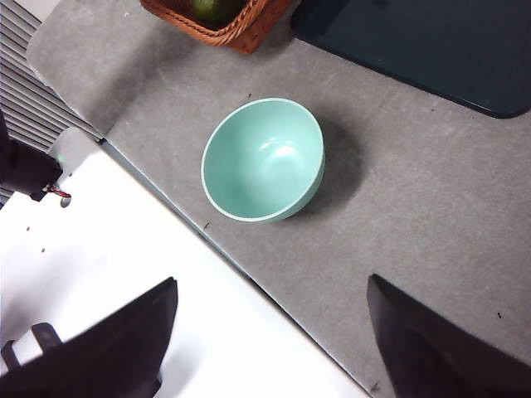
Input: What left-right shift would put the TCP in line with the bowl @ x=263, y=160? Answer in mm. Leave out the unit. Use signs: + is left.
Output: +9
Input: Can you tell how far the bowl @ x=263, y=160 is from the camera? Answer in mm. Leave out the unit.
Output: 390
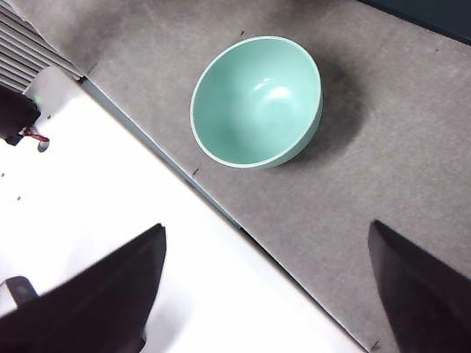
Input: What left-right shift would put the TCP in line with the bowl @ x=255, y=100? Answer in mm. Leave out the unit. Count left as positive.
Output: +11
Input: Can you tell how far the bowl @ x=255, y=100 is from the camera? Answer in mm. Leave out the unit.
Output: 391
